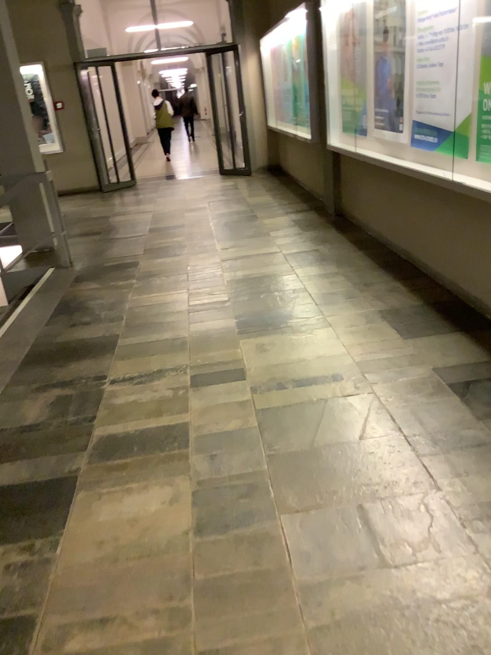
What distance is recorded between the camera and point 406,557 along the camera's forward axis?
167 centimetres

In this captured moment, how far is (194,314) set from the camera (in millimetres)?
3732

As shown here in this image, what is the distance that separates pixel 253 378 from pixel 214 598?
133cm

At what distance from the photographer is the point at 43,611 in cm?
162

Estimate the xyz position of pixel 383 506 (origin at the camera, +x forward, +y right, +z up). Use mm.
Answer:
(1880, 485, -648)

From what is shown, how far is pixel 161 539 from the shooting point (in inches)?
72.4

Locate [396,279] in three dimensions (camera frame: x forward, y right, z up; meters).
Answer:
(4.02, 1.13, 0.31)

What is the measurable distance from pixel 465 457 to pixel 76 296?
3261mm

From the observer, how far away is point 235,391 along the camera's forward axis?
2.72 m

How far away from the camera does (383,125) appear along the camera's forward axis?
4.36 m

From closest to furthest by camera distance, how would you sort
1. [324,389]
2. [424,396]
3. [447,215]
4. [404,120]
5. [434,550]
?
[434,550], [424,396], [324,389], [447,215], [404,120]

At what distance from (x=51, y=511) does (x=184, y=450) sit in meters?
0.57

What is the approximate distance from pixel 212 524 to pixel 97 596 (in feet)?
1.41

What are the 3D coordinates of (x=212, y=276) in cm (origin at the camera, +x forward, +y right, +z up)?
(447, -27, 36)

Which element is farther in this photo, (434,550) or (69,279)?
(69,279)

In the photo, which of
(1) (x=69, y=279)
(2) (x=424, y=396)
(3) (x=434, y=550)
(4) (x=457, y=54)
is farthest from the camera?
(1) (x=69, y=279)

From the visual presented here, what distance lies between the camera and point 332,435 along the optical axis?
2.30 metres

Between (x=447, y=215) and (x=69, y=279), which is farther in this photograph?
(x=69, y=279)

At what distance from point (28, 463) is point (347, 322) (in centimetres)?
197

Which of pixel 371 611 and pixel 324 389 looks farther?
pixel 324 389

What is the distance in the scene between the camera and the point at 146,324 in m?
3.65

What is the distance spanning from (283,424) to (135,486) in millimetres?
694

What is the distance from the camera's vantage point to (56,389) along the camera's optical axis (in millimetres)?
2945
